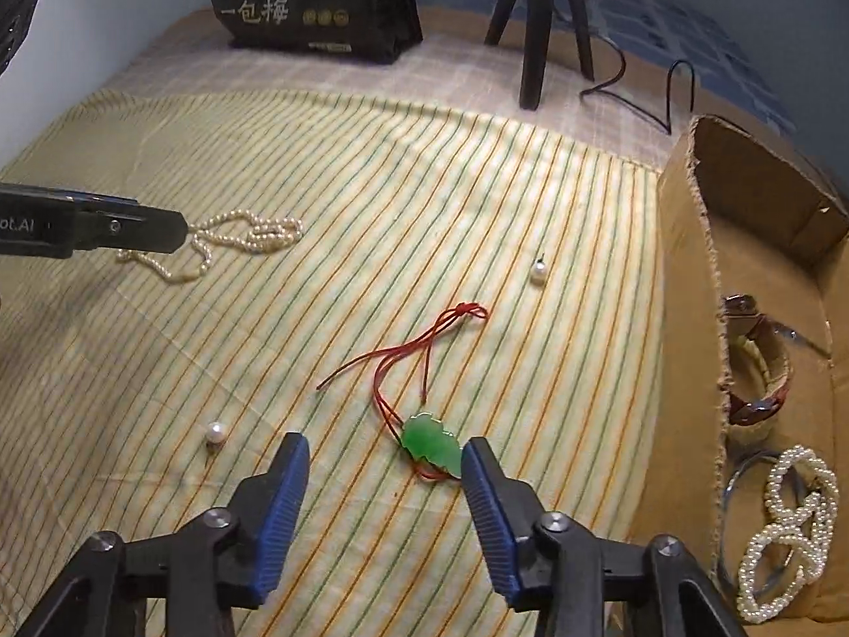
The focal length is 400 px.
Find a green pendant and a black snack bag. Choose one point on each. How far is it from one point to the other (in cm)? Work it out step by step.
Green pendant: at (426, 438), depth: about 14.8 cm
Black snack bag: at (306, 8), depth: about 27.5 cm
Gap across the image: about 35.4 cm
Depth gap = 27.5 - 14.8 = 12.7 cm
Distance = sqrt(gap across the image^2 + depth gap^2) = sqrt(35.4^2 + 12.7^2) = 37.6 cm
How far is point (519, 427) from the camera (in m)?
0.150
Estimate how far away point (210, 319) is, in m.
0.185
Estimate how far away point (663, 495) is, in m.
0.108
